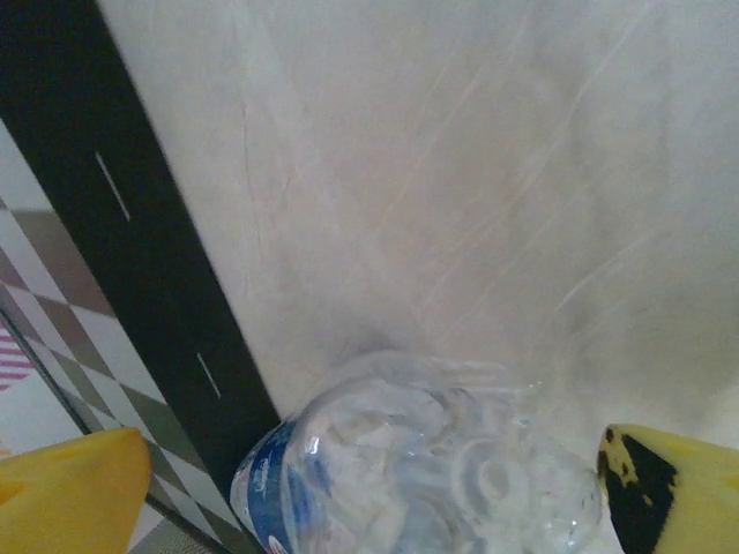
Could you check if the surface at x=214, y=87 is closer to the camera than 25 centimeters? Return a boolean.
true
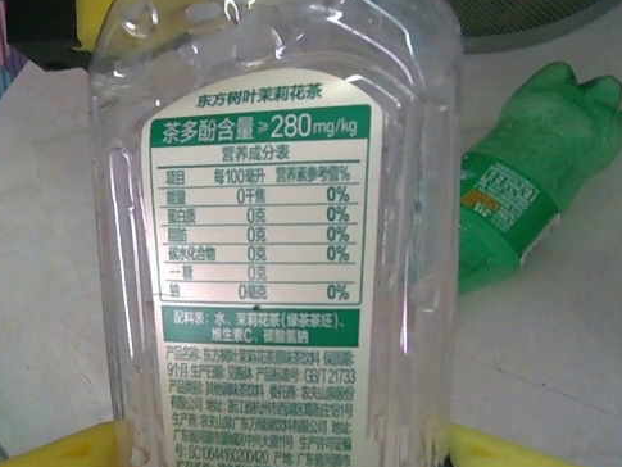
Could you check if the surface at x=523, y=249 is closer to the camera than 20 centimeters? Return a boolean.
false
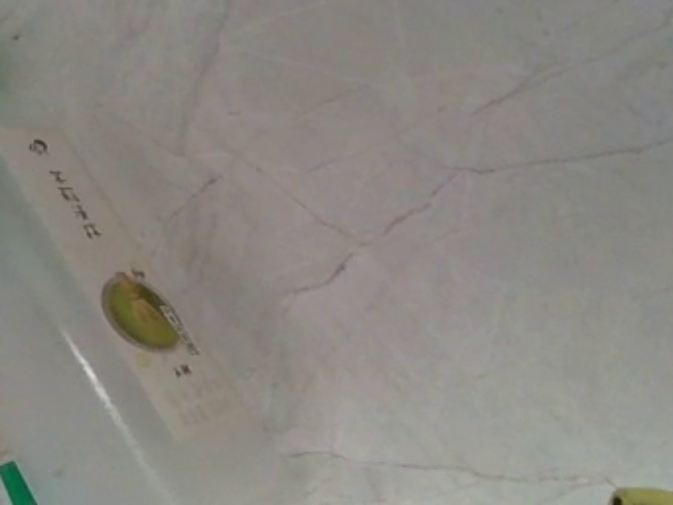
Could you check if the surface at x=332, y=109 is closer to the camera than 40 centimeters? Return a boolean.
true
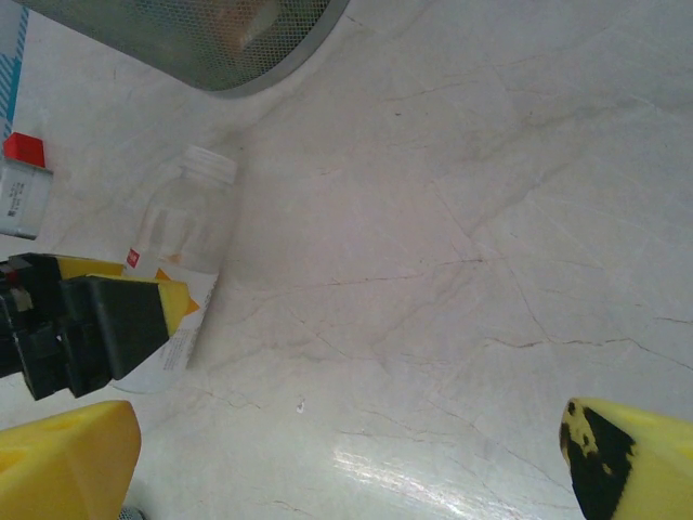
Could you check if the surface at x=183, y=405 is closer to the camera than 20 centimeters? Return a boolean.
false
